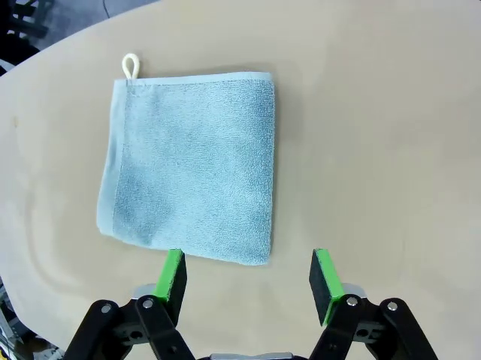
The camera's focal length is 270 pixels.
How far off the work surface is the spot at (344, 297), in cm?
15.7 centimetres
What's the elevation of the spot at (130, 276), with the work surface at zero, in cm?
0.0 centimetres
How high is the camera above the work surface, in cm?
24.6 centimetres
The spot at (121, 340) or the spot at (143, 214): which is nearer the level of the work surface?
The spot at (143, 214)
